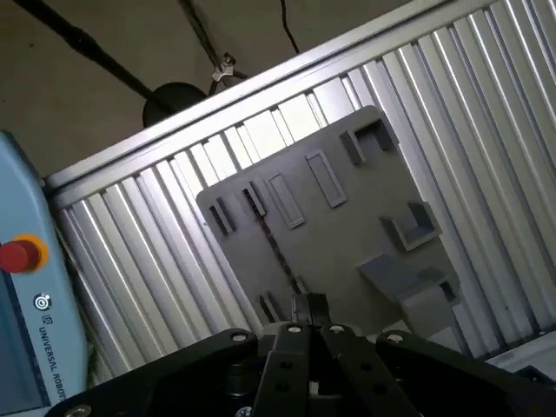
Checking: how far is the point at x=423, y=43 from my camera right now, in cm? Approximately 34.6 cm
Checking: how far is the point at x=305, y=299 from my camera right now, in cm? Approximately 16.2 cm
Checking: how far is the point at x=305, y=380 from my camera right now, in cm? Approximately 8.6 cm
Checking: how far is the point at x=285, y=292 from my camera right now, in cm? Approximately 35.6 cm
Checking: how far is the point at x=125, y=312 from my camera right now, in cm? Approximately 36.7 cm
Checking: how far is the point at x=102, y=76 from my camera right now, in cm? Approximately 111.8 cm
